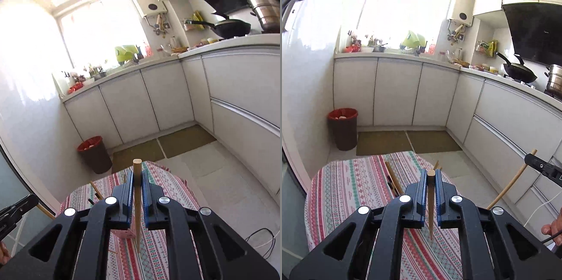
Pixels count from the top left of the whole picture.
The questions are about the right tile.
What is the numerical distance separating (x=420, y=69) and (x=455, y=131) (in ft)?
2.36

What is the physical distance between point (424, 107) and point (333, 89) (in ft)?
3.00

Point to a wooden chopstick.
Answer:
(431, 207)

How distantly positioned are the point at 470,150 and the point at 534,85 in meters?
0.94

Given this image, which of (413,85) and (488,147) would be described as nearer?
(488,147)

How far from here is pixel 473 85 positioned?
1.03 metres

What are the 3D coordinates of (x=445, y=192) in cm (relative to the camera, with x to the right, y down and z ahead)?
(1.6, 3.7, 8.6)

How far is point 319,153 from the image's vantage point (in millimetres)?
707

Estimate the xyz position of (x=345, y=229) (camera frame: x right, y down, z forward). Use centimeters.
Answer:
(-4.2, 4.7, 5.0)

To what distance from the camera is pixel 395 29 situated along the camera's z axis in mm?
1222

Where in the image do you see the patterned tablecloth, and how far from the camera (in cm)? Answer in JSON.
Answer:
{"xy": [345, 190], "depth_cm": 43.5}

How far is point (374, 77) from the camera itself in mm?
1001

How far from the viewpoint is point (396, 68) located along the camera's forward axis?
3.358ft

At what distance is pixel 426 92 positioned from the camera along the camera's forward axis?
4.052 feet

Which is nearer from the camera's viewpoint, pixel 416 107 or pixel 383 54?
pixel 383 54

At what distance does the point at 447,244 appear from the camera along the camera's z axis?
0.32m

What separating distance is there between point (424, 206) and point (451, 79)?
134.7 centimetres

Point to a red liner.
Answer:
[350, 113]

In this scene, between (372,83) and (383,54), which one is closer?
(383,54)

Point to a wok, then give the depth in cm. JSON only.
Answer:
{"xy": [519, 73], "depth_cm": 73.7}

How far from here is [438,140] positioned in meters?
1.38
